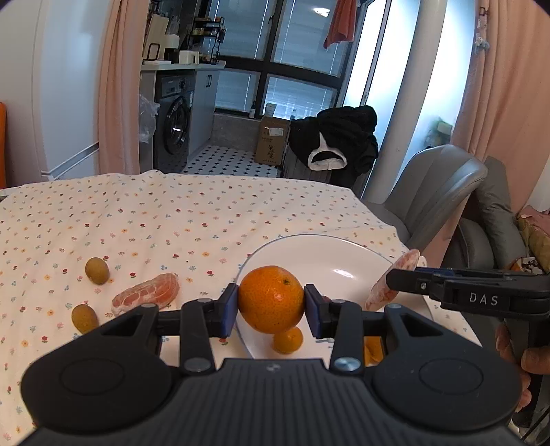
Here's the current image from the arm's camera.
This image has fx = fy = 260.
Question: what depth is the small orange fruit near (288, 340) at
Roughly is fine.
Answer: 0.19 m

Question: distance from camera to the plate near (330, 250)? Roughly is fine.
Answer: 0.29 m

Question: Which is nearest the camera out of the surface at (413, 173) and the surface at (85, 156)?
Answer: the surface at (85, 156)

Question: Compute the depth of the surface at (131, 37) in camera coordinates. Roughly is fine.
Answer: 0.73 m

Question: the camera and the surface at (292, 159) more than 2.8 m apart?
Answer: no

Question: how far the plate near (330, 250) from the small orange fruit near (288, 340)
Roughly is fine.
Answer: 0.13 m

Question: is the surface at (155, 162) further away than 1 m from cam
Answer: yes

